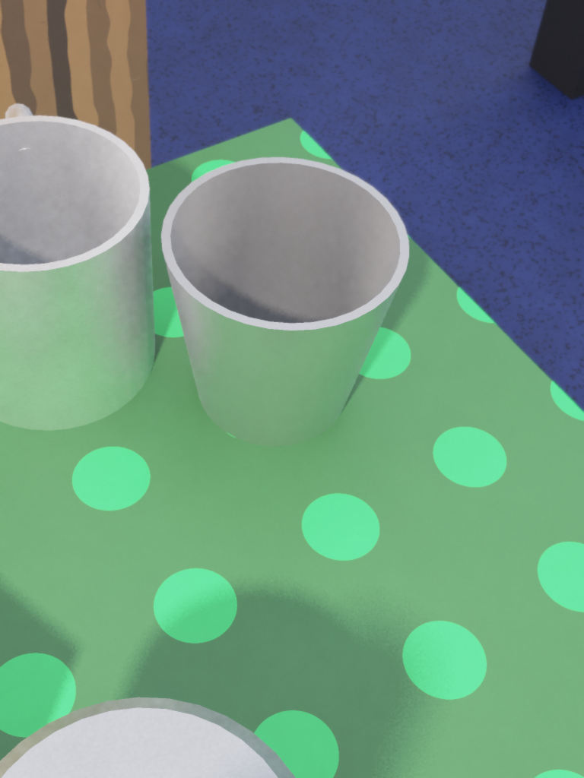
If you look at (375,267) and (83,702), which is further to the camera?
(375,267)

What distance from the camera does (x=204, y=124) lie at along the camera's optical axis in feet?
6.260

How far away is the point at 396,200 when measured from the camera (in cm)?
182.1

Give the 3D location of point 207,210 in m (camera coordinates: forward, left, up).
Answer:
(0.391, 0.029, 0.063)

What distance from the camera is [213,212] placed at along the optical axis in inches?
15.50

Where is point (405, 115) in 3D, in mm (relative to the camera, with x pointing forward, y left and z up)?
(1962, -199, 479)

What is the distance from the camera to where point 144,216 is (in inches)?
14.45

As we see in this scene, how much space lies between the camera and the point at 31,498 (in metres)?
0.390

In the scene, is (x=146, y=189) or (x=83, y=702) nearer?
(x=83, y=702)

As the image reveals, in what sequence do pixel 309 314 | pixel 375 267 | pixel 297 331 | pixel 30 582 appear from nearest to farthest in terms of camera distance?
pixel 297 331, pixel 30 582, pixel 375 267, pixel 309 314

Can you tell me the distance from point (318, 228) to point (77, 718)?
224 mm

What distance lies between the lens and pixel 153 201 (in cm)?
48.9

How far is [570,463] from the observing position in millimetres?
416

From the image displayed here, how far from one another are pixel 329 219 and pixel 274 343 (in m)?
0.073

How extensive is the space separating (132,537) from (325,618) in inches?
2.81

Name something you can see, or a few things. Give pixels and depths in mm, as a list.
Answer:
- cup (282, 273): 424 mm

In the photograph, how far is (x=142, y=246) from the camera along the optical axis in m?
0.374

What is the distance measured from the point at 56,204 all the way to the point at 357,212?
0.376 ft
